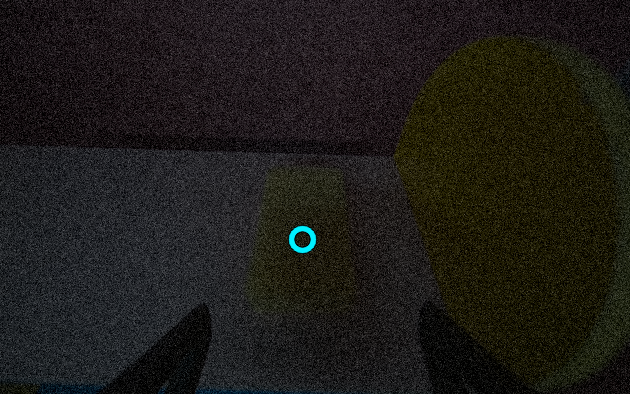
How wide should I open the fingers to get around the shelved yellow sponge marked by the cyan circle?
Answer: 67 millimetres
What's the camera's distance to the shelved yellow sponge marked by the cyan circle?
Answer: 155 millimetres
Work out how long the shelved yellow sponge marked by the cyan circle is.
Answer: 113 millimetres
